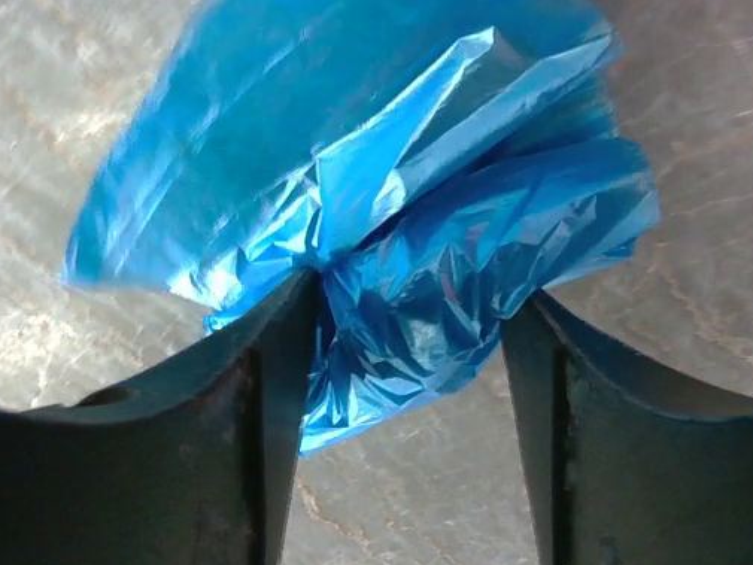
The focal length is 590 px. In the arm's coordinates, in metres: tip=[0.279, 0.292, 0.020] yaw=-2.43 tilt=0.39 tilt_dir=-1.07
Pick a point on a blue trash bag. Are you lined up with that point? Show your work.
Blue trash bag: at (376, 112)
Where the gripper would land: (406, 284)
Gap right in the image ≈ -0.007 m
Gap up in the image ≈ 0.052 m
Image right, in the arm's axes = (cos(yaw), sin(yaw)) = (cos(-2.43), sin(-2.43)) = (-0.757, -0.653)
Image up, in the arm's axes = (-sin(yaw), cos(yaw)) = (0.653, -0.757)
Move = gap right × image right + gap up × image up = -0.007 × (-0.757, -0.653) + 0.052 × (0.653, -0.757) = (0.039, -0.035) m
New position = tip + move = (0.279, 0.292) + (0.039, -0.035) = (0.318, 0.257) m
Length of the move = √(0.039² + (-0.035)²) = 0.052 m
Lined up (within 0.02 m)? 0.052 ≥ 0.02, so no
